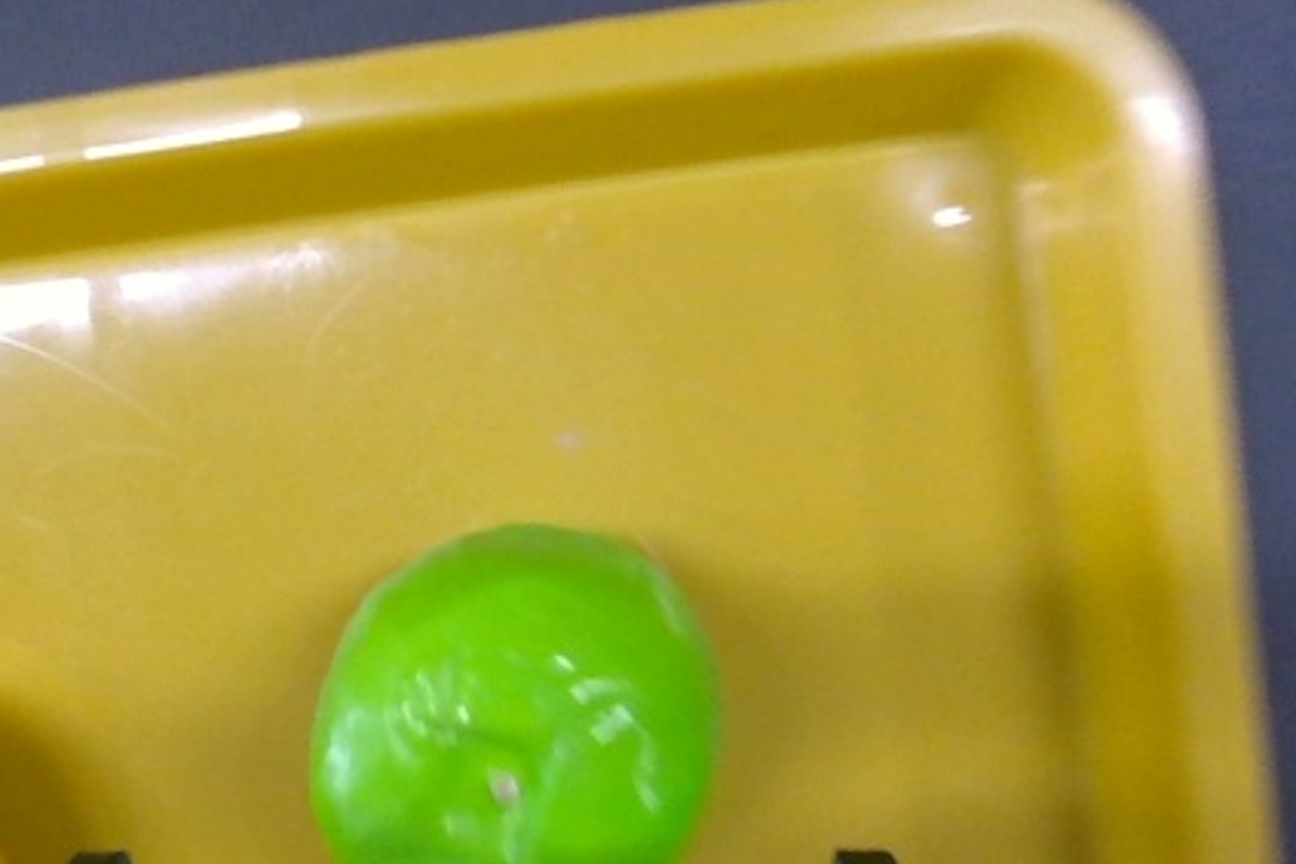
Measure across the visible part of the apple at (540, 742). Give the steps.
True span ≈ 7.0 cm
Endpoints: (321, 702), (713, 774)
Span in pixels = √((713 - 321)² + (774 - 702)²) = 399 px
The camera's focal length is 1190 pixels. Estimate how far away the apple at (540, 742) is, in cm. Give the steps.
Distance from the camera = focal length · true span / span in pixels = 1190 · 7.0 / 399 = 20.9 cm
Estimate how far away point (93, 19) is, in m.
0.253
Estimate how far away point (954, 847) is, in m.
0.258
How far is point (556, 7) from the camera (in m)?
0.251
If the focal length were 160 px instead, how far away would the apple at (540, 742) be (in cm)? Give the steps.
Distance from the camera = focal length · true span / span in pixels = 160 · 7.0 / 399 = 2.8 cm
